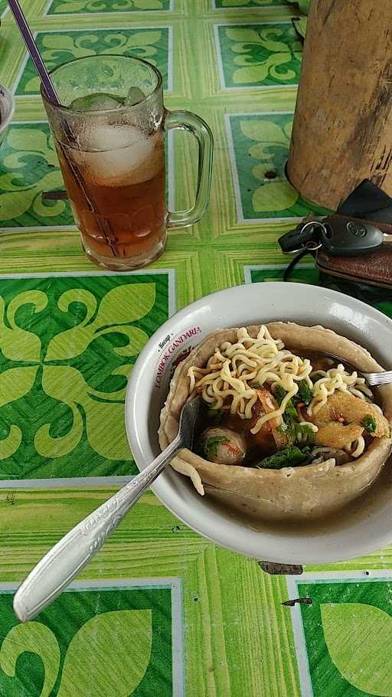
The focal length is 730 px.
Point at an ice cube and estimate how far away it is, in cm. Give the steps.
Location: (119, 155)
Edges: (72, 155), (164, 155)
Apparent span = 164 - 72 = 92 px
Actual span: about 6.5 cm
Distance from the camera = focal length * actual span / apparent span = 730 * 6.5 / 92 = 51.6 cm
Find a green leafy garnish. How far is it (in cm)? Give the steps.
Location: (285, 459)
Edges: (256, 466), (309, 452)
Apparent span = sqrt((309 - 256)^2 + (466 - 452)^2) = 55 px
Actual span: about 3.1 cm
Distance from the camera = focal length * actual span / apparent span = 730 * 3.1 / 55 = 41.1 cm
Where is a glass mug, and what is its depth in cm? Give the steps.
Location: (121, 156)
Edges: (99, 55), (144, 265)
Apparent span = sqrt((144 - 99)^2 + (265 - 55)^2) = 215 px
Actual span: about 15.9 cm
Distance from the camera = focal length * actual span / apparent span = 730 * 15.9 / 215 = 54.0 cm
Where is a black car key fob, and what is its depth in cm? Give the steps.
Location: (334, 237)
Edges: (279, 239), (388, 236)
Apparent span = sqrt((388 - 279)^2 + (239 - 236)^2) = 109 px
Actual span: about 8.1 cm
Distance from the camera = focal length * actual span / apparent span = 730 * 8.1 / 109 = 54.2 cm
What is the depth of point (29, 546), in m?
0.44
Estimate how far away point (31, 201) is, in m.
0.66
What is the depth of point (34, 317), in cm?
56.2
